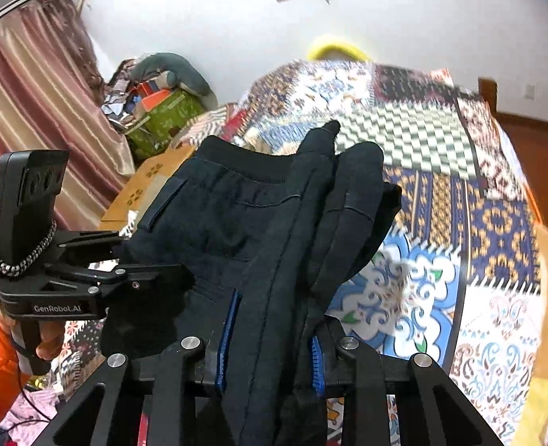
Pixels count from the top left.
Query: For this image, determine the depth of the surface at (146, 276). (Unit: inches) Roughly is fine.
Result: 6 inches
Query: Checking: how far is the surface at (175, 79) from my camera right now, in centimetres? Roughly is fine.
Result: 136 centimetres
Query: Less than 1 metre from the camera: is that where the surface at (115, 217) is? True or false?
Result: true
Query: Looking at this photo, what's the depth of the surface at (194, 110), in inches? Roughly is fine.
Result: 62 inches
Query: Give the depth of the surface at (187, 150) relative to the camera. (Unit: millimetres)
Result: 819 millimetres
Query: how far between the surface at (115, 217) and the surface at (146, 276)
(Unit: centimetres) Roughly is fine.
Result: 75 centimetres
